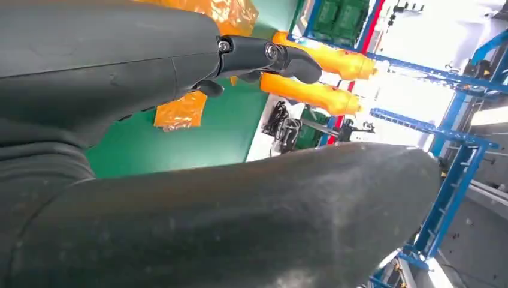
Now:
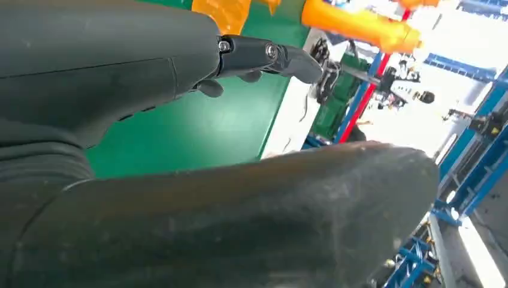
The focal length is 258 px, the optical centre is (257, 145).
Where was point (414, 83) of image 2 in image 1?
[370, 134]
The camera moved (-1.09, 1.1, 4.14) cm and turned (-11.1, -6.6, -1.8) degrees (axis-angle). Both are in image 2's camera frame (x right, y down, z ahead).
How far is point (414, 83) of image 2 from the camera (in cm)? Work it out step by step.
In image 1: (370, 134)
Lens distortion: small
Without the rotation = (370, 134) rotated by (11.1, 6.6, 1.8) degrees = (412, 85)
Disparity in x = 412 - 414 = -2 px, too small to triangulate
Estimated depth: about 359.0 cm
